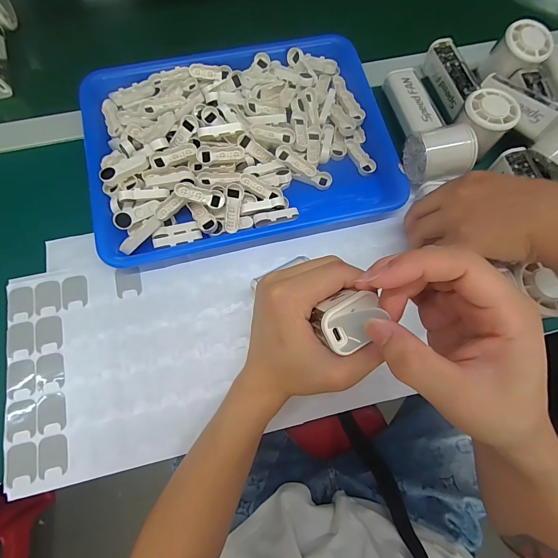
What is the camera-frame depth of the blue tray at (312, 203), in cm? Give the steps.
Opposite edges: (87, 181), (388, 129)
Real span parallel to the image plane ≈ 35.2 cm
Span in pixels = √((388 − 87)² + (181 − 129)²) = 305 px
Focal length ≈ 320 px
Distance from the camera = focal length × real span / span in pixels = 320 × 35.2 / 305 = 36.9 cm
